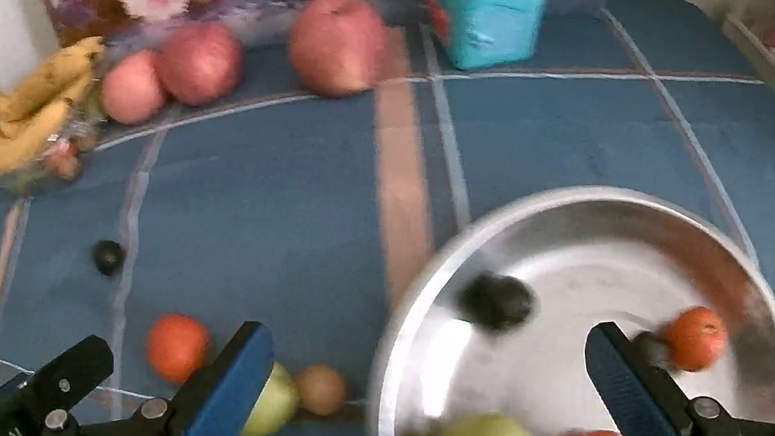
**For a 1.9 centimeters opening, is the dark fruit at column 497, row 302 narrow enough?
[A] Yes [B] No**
B

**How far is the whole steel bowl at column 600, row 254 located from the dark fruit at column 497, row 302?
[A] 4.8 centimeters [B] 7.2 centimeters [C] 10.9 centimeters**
B

